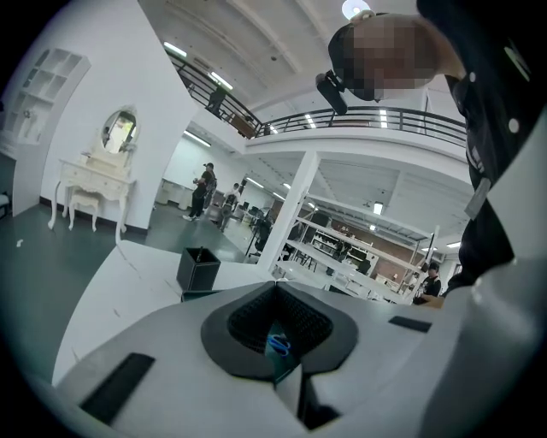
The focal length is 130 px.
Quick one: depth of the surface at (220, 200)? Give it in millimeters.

4846 mm

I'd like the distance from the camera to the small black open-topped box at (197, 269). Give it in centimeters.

30.0 cm

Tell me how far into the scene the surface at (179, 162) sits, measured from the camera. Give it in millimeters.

3390 mm

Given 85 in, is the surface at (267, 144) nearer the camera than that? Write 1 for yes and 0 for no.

0

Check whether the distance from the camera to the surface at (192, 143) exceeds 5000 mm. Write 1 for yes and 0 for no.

0

